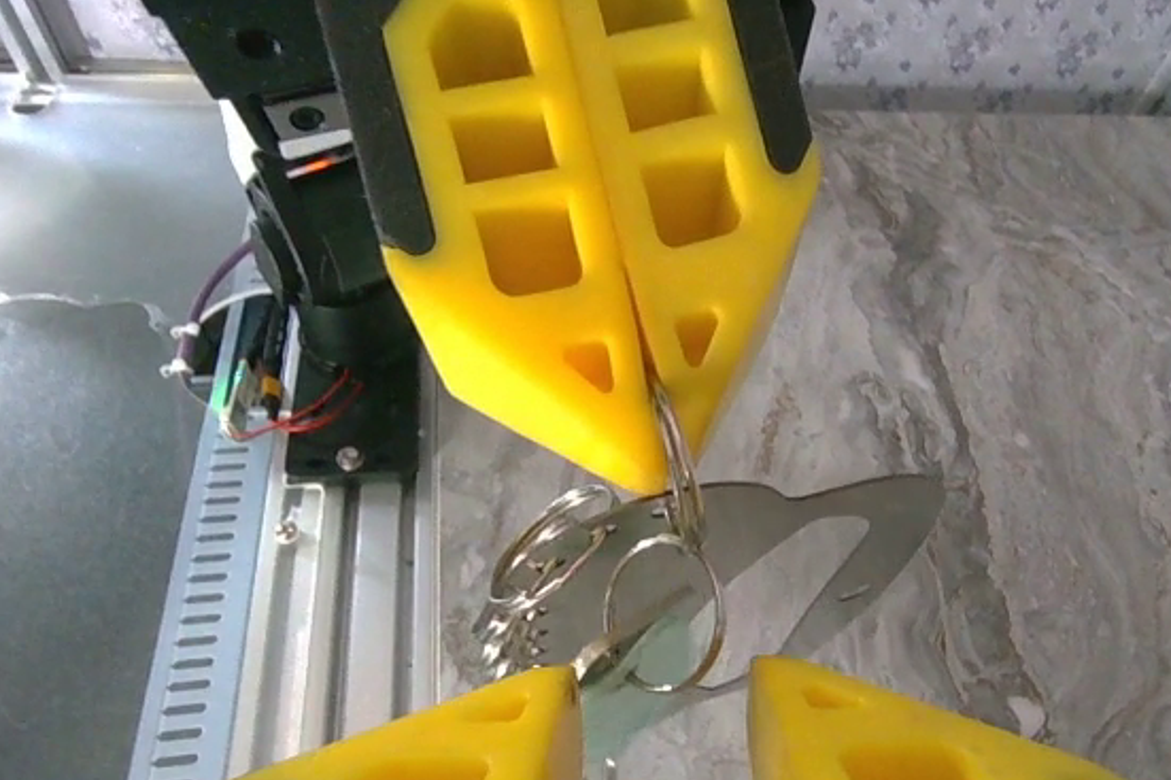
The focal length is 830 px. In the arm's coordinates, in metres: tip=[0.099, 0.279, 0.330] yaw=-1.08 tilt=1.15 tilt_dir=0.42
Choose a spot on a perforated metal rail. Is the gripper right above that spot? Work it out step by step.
Perforated metal rail: pixel (296, 517)
Spot straight below the gripper: below the picture
Error right in the picture ≈ -0.154 m
Error up in the picture ≈ 0.202 m
Picture right, in the arm's axes = (cos(yaw), sin(yaw)) = (cos(-1.08), sin(-1.08)) = (0.471, -0.882)
Picture up, in the arm's axes = (-sin(yaw), cos(yaw)) = (0.882, 0.471)
Move = error right * picture right + error up * picture up = -0.154 * (0.471, -0.882) + 0.202 * (0.882, 0.471) = (0.106, 0.231) m
New position = tip + move = (0.099, 0.279) + (0.106, 0.231) = (0.205, 0.510) m
Distance to move = sqrt(0.106^2 + 0.231^2) = 0.254 m
Lined up (within 0.02 m)? 0.254 >= 0.02, so no
